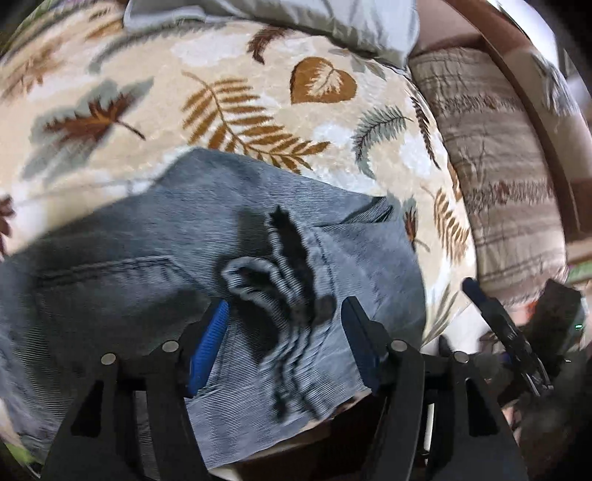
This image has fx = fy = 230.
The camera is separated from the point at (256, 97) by 22.5 centimetres.
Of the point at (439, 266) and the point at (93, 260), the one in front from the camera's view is the point at (93, 260).
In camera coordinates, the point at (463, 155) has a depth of 39.2 centimetres.
